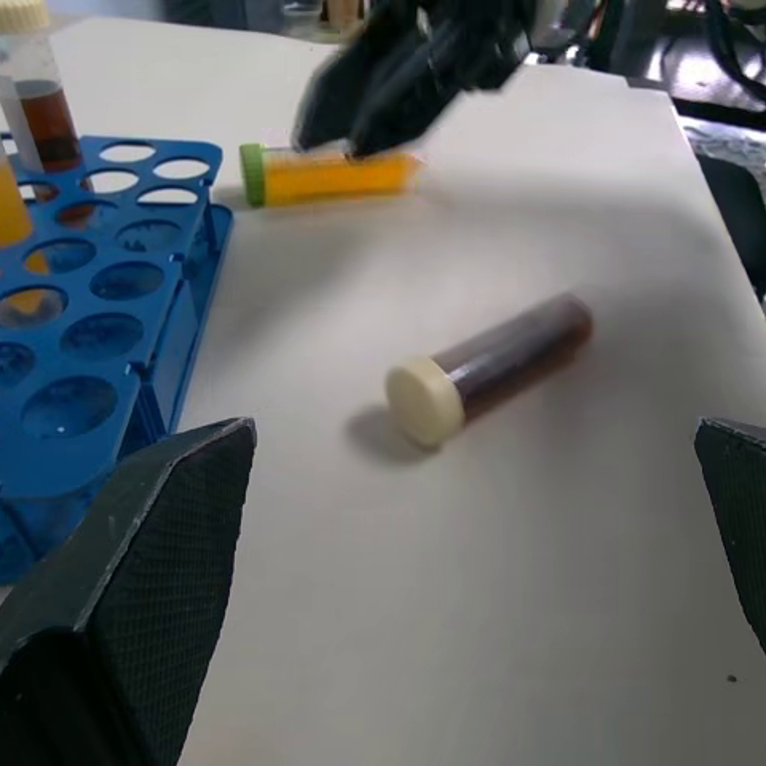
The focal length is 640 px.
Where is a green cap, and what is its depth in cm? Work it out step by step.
Pixel: (252, 174)
Edge pixels: (252, 144), (252, 205)
Span in the image = 205 − 144 = 61 px
Physical span ≈ 3.5 cm
Distance from the camera = focal length × physical span / span in the image = 640 × 3.5 / 61 = 36.7 cm
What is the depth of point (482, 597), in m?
0.20
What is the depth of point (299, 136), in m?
0.27
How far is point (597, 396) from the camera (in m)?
0.27
